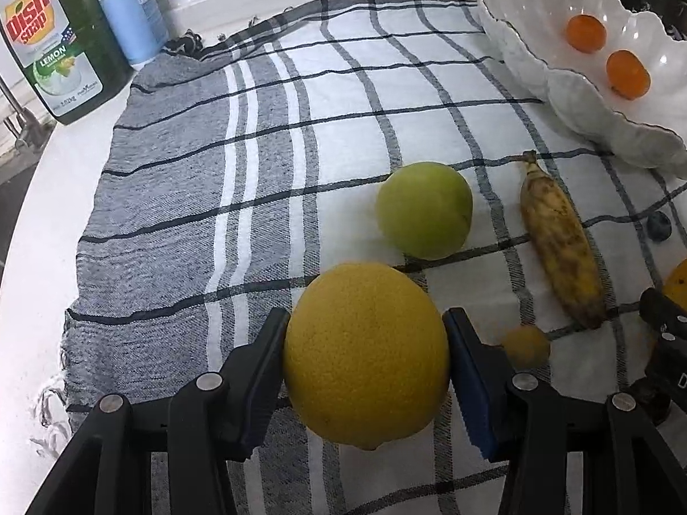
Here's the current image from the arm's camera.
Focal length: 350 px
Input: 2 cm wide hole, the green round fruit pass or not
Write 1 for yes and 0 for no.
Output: 0
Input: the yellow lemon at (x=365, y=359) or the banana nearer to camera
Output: The closer one is the yellow lemon.
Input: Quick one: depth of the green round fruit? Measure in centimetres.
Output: Close to 15.4 cm.
